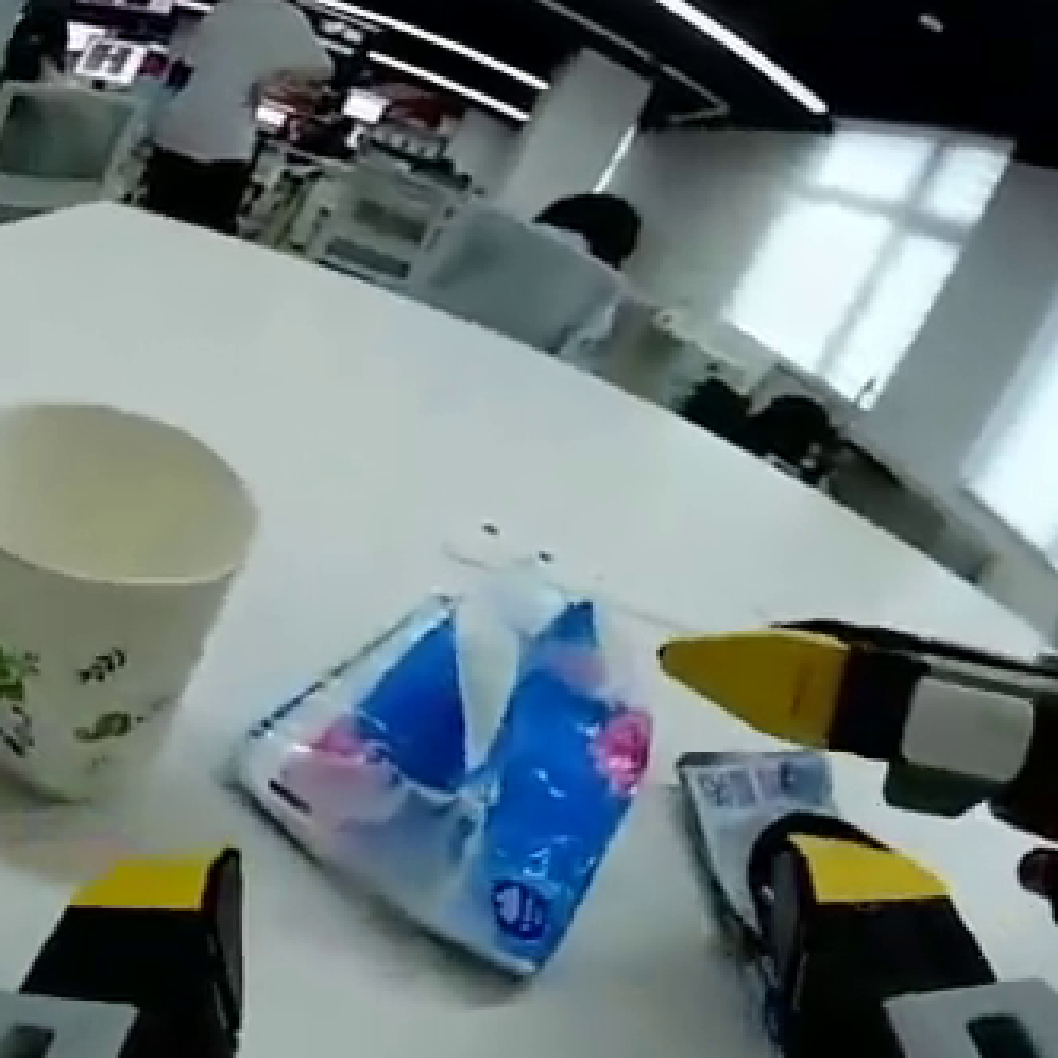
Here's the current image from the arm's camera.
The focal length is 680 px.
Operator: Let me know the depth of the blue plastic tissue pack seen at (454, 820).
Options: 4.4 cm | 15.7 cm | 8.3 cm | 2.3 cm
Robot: 15.7 cm
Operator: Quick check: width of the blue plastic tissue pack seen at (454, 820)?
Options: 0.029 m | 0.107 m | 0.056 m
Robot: 0.107 m
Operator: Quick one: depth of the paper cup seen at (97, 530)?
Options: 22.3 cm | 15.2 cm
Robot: 15.2 cm
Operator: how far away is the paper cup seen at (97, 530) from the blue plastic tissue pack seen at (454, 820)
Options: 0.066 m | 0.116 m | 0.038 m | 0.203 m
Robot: 0.116 m
